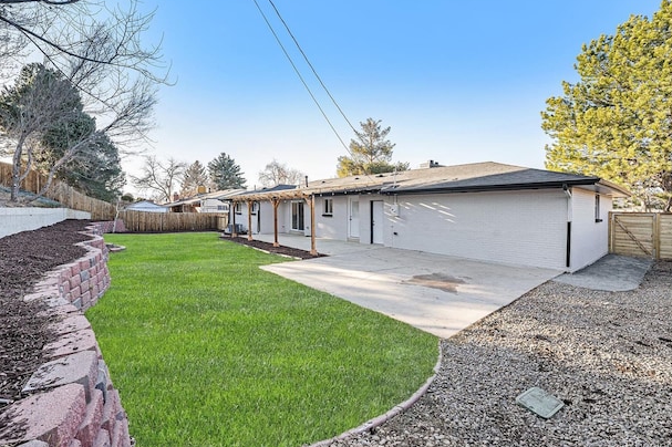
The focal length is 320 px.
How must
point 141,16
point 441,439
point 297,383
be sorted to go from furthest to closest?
1. point 141,16
2. point 297,383
3. point 441,439

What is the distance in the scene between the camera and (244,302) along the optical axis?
5212 millimetres

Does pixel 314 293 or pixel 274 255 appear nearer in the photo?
pixel 314 293

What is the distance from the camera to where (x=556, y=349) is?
12.3 ft

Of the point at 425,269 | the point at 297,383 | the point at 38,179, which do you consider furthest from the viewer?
the point at 38,179

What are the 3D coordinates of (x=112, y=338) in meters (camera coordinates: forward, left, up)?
(3.64, 2.51, -1.29)

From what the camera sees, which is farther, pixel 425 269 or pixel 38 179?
pixel 38 179

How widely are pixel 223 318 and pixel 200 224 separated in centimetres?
2123

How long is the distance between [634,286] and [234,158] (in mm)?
44584

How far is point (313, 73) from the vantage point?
33.1 feet

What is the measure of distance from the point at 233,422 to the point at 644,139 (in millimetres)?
18360

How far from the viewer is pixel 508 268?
8626mm

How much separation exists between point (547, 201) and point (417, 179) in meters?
5.21

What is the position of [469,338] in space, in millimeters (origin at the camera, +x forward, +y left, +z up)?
(4071, -1737, -1481)

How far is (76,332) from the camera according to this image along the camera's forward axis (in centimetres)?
201

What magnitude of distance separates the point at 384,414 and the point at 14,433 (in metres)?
2.12

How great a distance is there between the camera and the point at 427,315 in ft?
15.9

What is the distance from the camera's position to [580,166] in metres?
15.4

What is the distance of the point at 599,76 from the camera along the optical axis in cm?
1468

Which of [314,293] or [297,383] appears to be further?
[314,293]

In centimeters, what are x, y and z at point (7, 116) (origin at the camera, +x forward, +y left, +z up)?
(1022, 1041, 339)

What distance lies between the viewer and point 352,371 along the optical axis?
305 cm

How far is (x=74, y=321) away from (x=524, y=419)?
11.1 feet
